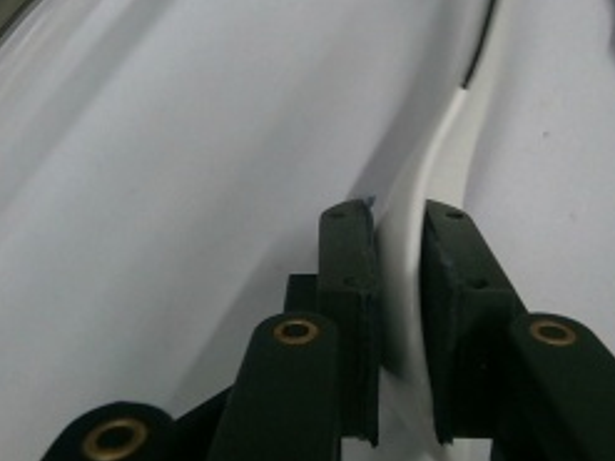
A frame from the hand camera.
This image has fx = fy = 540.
How much larger is the depth of point (128,267) than that of point (399,439)?

2.2 cm

From the white spoon seen at (464,125), how far is point (399,439)?

7.5 cm

Find the depth of the white spoon seen at (464,125).

13.3 cm

What's the depth of point (314,315) in this frame?

7.5 cm

Camera distance of point (192,300)?

12.6 cm

How far away from the viewer does point (357,175) sit?

13.2 cm

From the viewpoint of this shot, is point (514,305) under 10 cm away? (Y/N)

Y

What's the range from the camera to point (183,193)?

13.3 cm

